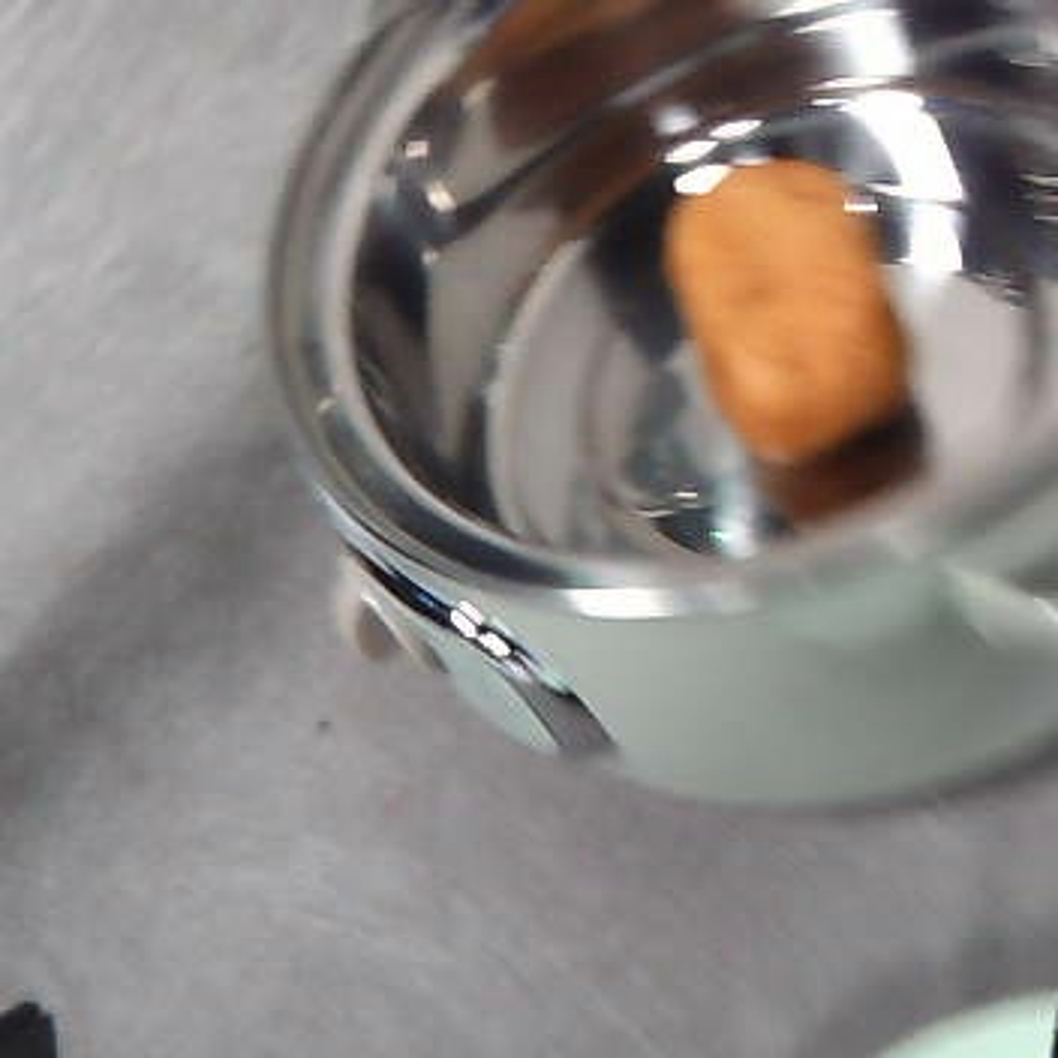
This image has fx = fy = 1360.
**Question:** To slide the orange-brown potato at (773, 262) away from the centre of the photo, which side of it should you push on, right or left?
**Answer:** left

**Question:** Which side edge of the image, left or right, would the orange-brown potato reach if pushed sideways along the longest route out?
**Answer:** left

